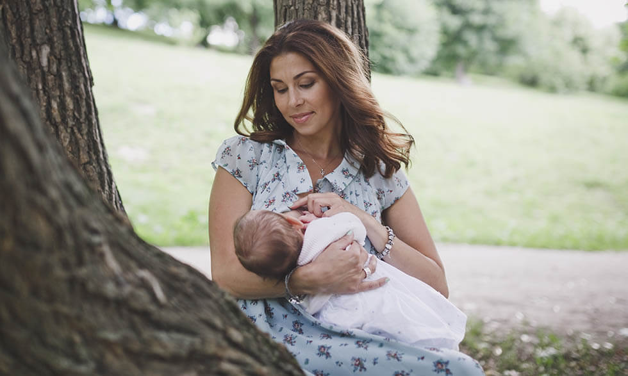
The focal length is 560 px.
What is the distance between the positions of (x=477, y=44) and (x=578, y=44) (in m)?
9.79

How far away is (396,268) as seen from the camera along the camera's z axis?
2330 millimetres

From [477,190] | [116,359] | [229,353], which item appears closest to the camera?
[116,359]

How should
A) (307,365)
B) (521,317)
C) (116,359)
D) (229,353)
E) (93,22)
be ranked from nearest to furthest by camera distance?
(116,359) → (229,353) → (307,365) → (521,317) → (93,22)

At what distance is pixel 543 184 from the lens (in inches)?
509

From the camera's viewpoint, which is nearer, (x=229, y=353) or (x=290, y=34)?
(x=229, y=353)

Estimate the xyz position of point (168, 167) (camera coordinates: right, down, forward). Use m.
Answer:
(-2.82, -0.40, 10.77)

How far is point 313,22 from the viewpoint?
263 cm

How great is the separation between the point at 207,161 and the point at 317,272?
9457 millimetres

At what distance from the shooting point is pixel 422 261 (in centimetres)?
252

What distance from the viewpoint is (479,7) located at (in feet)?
99.3

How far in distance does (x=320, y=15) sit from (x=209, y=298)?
2035mm

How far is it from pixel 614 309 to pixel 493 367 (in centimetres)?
223

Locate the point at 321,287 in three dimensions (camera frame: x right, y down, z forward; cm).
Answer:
(3, 37, 208)

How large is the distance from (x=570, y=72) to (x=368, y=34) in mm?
33594

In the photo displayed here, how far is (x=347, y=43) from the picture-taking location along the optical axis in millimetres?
2643

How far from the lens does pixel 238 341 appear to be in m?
1.32

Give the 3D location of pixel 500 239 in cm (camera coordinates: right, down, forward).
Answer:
(299, 83, 894)

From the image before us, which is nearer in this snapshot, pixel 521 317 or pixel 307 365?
pixel 307 365

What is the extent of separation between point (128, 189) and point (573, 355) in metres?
7.26

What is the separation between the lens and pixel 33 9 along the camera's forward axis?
238cm

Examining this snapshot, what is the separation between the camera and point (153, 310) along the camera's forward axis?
1.15m

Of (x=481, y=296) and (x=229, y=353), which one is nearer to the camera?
(x=229, y=353)
